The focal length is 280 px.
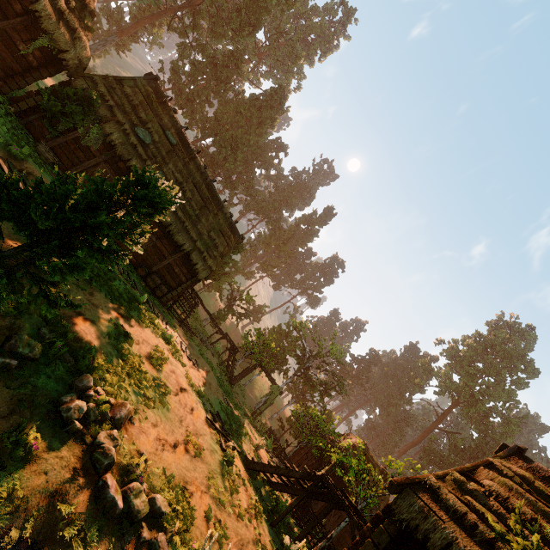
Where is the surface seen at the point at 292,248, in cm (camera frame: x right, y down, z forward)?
(427, -635, 6662)

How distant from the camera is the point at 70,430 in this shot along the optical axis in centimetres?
454

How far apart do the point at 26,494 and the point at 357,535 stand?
914 inches

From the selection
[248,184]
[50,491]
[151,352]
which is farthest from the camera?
[248,184]

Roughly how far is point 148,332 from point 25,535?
7296mm

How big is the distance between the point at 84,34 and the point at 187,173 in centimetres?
807

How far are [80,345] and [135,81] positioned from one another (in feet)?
57.7

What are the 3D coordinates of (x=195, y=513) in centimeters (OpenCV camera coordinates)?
(-176, 528, 609)

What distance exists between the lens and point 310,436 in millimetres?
19656

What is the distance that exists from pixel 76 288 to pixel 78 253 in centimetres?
190

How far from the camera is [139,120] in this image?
16.4 meters

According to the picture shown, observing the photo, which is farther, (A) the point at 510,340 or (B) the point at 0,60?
(A) the point at 510,340

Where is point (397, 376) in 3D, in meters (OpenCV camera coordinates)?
(27.55, 22.91, 61.88)

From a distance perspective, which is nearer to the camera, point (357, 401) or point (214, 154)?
point (214, 154)

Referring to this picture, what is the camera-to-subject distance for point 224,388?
61.6ft

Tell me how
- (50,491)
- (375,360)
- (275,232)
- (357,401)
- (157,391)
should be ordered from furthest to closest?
(357,401) > (375,360) > (275,232) > (157,391) > (50,491)

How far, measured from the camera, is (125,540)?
14.5 ft

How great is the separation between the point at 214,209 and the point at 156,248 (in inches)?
223

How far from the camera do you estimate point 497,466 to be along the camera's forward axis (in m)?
7.98

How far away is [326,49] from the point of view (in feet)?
202

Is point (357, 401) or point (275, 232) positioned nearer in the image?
point (275, 232)

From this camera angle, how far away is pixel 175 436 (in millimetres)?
7480

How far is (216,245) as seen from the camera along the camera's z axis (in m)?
20.2
